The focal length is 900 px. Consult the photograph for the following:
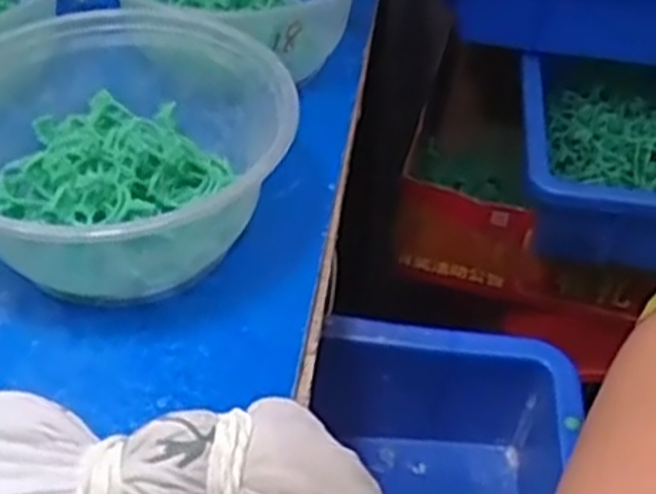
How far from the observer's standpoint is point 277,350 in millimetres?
326

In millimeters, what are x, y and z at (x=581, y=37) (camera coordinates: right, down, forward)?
(186, -153, 656)

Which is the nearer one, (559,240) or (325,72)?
(325,72)

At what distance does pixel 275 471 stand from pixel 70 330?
12.0 cm

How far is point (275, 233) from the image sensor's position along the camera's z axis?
0.37 meters

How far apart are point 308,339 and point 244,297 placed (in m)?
0.03

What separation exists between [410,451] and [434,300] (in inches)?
11.54

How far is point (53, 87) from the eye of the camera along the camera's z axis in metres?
0.38

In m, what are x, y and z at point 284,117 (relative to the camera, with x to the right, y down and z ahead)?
(-0.016, -0.048, 0.337)

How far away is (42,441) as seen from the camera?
0.25m

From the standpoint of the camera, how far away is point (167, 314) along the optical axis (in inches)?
13.32

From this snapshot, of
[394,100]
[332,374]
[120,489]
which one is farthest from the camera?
[394,100]

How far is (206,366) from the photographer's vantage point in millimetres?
322

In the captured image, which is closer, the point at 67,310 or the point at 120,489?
the point at 120,489

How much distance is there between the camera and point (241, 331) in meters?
0.33

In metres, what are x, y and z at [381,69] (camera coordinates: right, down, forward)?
(0.054, -0.179, 0.900)

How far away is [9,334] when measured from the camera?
13.02 inches

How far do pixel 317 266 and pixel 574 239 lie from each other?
0.29 meters

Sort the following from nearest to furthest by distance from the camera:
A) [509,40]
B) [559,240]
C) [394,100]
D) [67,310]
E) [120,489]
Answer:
[120,489] → [67,310] → [559,240] → [509,40] → [394,100]

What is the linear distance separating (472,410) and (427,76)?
20.05 inches

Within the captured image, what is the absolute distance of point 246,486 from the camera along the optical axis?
0.813ft

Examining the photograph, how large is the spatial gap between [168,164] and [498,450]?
0.23 metres

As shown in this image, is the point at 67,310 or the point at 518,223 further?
the point at 518,223
